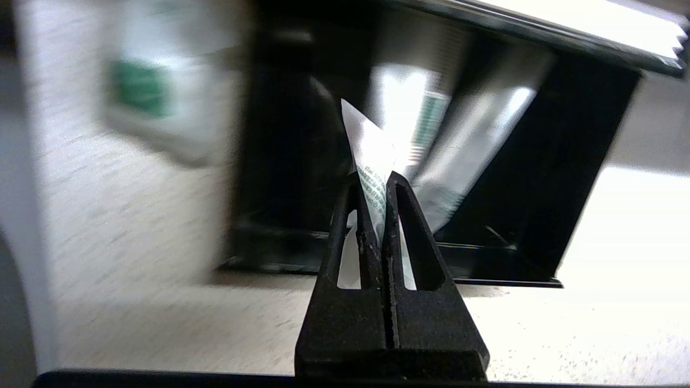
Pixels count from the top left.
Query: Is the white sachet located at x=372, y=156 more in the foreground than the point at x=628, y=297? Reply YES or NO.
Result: YES
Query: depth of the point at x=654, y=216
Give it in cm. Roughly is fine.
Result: 29 centimeters
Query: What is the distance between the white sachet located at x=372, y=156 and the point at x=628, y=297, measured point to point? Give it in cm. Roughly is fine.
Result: 33 centimeters
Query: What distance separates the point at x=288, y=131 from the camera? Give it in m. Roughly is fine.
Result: 0.21 meters
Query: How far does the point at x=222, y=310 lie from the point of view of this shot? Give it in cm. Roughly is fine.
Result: 24 centimeters
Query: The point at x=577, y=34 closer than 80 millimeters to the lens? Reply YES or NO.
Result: NO
